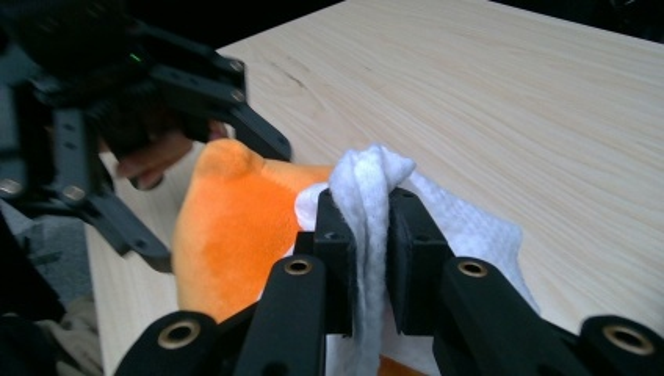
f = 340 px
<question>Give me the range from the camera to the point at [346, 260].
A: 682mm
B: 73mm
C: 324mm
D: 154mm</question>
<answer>B: 73mm</answer>
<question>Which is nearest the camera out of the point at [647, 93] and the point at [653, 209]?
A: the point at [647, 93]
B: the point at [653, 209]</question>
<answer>B: the point at [653, 209]</answer>
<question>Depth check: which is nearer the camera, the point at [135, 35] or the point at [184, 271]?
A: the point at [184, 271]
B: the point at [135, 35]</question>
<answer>A: the point at [184, 271]</answer>
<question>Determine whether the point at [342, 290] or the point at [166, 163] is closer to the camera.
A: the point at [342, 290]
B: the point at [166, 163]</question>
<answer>A: the point at [342, 290]</answer>
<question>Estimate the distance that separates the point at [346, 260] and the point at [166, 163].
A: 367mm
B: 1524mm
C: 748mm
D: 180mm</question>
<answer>D: 180mm</answer>
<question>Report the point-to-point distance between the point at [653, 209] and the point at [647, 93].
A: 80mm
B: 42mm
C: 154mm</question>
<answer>C: 154mm</answer>
